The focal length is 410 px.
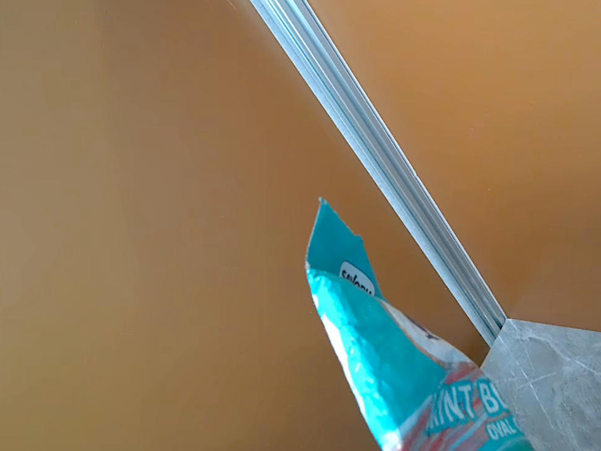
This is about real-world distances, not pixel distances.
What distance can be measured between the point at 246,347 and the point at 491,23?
436 mm

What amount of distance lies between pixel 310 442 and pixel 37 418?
293 mm

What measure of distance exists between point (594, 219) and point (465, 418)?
449 millimetres

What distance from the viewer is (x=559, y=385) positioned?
0.517 meters

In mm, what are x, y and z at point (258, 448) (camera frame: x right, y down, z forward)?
(-48, 261, 530)

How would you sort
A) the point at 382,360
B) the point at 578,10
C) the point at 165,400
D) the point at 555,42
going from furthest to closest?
the point at 165,400 > the point at 555,42 > the point at 578,10 > the point at 382,360

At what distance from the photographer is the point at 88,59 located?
1.619 ft

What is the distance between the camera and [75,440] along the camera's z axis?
1.524 ft

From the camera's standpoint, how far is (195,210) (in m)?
0.522

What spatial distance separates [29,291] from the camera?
461 millimetres

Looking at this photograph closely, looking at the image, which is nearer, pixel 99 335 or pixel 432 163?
pixel 99 335

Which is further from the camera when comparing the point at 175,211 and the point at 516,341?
the point at 516,341

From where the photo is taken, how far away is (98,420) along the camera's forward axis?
473 millimetres

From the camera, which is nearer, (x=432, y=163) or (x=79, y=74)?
(x=79, y=74)

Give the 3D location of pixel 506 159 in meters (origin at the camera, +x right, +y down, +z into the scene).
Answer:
(0.249, -0.076, 0.463)

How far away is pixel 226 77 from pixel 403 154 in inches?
9.86

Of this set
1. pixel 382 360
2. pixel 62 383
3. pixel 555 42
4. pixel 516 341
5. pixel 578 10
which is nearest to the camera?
pixel 382 360

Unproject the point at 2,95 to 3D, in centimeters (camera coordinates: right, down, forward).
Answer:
(-26.0, -10.7, 46.5)

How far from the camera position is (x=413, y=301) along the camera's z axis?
63.8 centimetres

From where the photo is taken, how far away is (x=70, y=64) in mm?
487

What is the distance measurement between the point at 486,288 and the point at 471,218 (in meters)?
0.158

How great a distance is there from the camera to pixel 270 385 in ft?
1.777

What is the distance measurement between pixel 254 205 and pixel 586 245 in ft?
1.383
